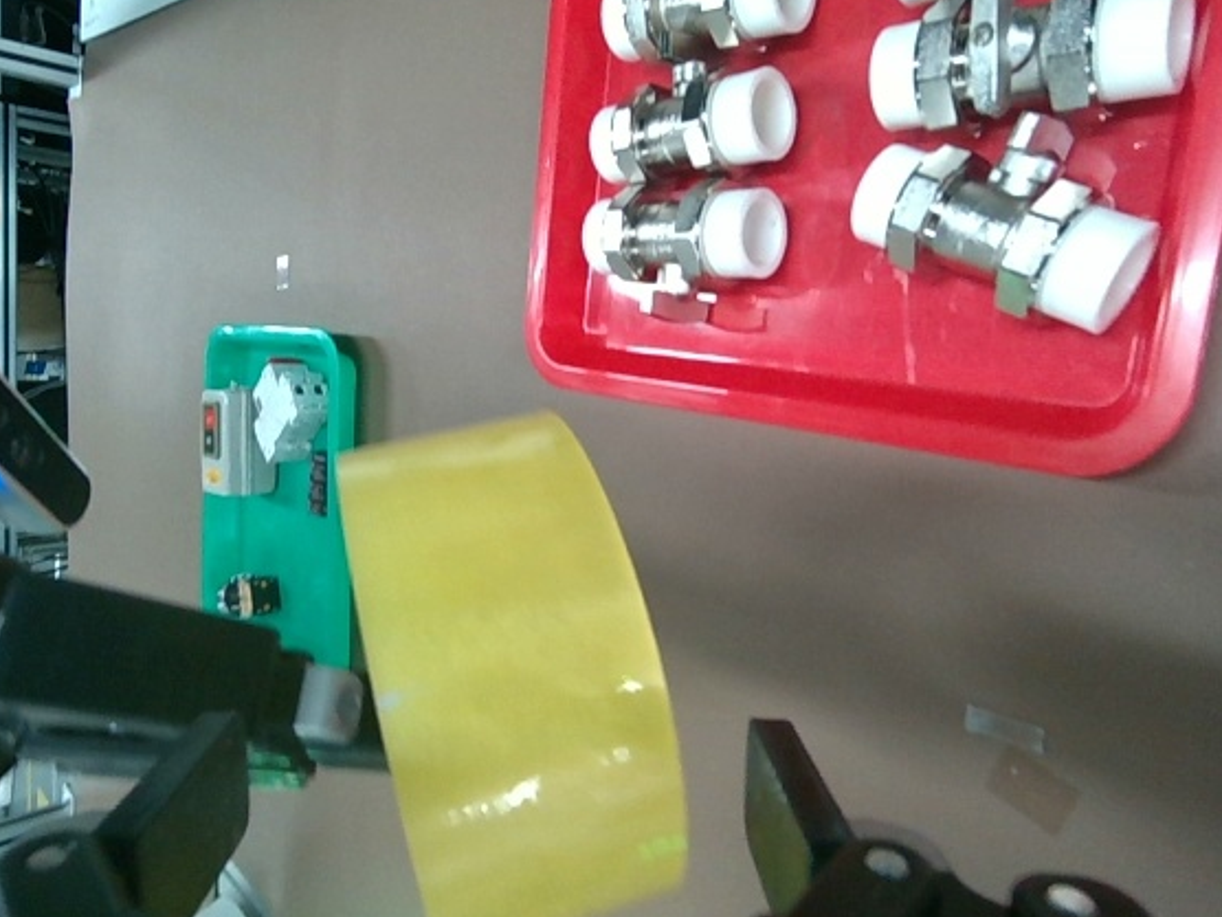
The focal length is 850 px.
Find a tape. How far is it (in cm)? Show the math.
Pixel: (515, 665)
Opposite edges: (379, 708), (656, 649)
Size in the image = sqrt((656 - 379)^2 + (708 - 649)^2) = 283 px
Actual size ≈ 5.5 cm
Depth = focal length * actual size / size in the image = 850 * 5.5 / 283 = 16.5 cm
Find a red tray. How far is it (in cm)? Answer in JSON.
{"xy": [875, 352], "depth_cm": 38.3}
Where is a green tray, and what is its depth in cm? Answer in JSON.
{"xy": [271, 533], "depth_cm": 81.9}
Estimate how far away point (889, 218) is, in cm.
33.2
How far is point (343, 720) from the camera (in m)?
0.26
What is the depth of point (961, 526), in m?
0.36
